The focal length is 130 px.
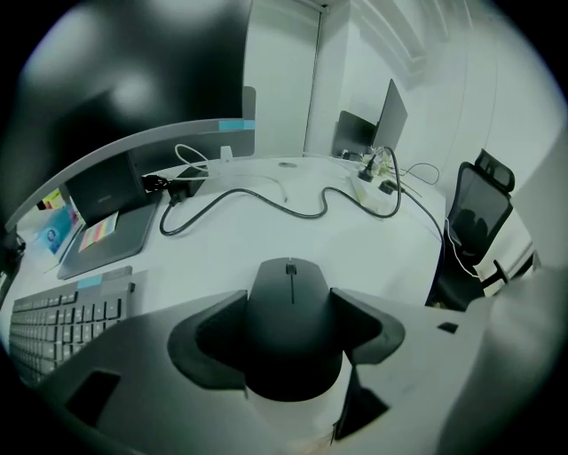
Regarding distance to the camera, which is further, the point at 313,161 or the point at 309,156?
the point at 309,156

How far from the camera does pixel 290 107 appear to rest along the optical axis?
618mm

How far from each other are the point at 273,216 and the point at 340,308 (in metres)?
0.15

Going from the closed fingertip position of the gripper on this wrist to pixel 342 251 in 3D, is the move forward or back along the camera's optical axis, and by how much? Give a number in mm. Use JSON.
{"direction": "forward", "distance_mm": 52}

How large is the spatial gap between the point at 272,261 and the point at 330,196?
20.7 cm

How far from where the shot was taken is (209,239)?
0.509ft

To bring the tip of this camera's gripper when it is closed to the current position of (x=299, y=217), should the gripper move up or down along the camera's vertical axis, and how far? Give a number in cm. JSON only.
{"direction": "up", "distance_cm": 6.7}

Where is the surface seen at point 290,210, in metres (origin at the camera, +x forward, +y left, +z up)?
(0.223, -0.008, 0.027)

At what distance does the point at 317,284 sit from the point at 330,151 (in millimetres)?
760

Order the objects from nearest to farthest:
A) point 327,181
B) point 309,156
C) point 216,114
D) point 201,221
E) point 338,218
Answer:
point 216,114 → point 201,221 → point 338,218 → point 327,181 → point 309,156

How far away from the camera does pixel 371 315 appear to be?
0.198ft

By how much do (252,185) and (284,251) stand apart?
0.19m

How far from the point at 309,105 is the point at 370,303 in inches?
38.46

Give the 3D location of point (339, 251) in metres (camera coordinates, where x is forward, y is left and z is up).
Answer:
(0.162, -0.068, -0.032)

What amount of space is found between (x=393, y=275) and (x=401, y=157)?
5.017ft

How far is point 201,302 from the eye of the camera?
3.00 inches

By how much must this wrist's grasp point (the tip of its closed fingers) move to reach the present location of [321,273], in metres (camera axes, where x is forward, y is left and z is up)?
(0.017, -0.028, 0.006)

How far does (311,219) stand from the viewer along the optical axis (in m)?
0.21

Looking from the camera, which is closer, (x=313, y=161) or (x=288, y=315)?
(x=288, y=315)

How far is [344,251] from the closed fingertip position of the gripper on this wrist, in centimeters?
8.7

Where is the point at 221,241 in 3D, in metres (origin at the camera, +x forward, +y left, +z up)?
(0.155, 0.079, -0.019)

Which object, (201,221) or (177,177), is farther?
(177,177)

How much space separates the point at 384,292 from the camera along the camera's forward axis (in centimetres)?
11.9

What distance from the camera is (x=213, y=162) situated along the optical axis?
39.9cm

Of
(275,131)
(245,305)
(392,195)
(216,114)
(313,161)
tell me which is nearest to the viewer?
(245,305)

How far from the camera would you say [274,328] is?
0.08 meters

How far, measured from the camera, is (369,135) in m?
0.65
